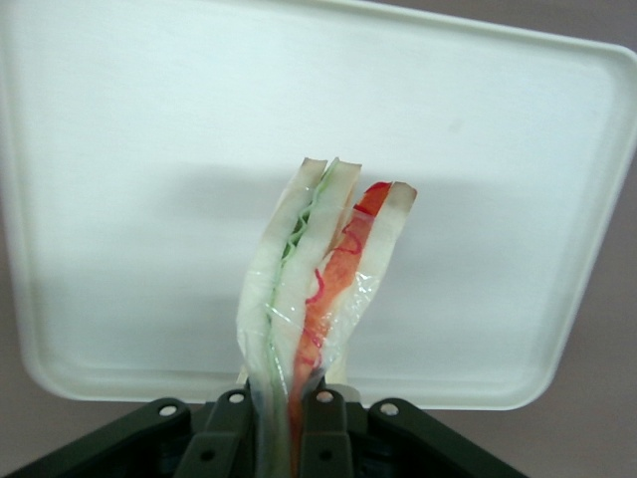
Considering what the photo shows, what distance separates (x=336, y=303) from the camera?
12.9 cm

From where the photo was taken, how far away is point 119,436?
9.8 cm

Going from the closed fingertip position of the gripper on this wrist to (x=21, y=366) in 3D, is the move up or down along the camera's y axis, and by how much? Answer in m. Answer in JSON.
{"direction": "down", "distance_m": 0.032}

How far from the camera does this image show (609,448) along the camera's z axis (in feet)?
1.14

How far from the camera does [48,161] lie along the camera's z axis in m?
0.23

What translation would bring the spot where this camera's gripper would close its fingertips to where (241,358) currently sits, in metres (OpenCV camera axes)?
(-0.046, 0.031, 0.117)

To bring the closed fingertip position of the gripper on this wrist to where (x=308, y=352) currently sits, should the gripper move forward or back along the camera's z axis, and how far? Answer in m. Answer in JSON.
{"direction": "back", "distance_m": 0.039}

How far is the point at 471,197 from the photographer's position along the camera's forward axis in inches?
10.16

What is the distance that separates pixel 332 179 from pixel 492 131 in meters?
0.15

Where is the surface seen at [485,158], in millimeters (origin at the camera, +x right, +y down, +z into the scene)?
(107, -56, 251)

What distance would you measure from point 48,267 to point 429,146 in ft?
0.84

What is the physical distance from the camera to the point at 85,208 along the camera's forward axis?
0.776ft

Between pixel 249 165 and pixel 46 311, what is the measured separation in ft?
0.55

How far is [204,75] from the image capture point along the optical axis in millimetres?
220

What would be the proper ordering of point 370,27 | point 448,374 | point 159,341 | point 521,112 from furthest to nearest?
point 448,374, point 159,341, point 521,112, point 370,27

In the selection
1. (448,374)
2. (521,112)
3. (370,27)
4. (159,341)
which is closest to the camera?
(370,27)

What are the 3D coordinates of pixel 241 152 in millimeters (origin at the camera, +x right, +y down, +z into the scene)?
(-49, -56, 236)

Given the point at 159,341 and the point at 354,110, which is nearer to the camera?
the point at 354,110

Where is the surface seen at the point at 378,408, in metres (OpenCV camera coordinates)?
(0.016, 0.047, 0.110)

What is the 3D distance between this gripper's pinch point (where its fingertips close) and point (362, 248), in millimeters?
64

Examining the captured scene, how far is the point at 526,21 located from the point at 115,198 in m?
0.27

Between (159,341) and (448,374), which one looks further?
(448,374)

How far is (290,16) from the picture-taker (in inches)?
8.49

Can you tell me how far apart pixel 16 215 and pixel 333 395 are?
231 millimetres

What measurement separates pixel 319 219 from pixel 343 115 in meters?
0.12

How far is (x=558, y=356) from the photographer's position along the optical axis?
0.31m

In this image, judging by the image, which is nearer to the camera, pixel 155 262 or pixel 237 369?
pixel 155 262
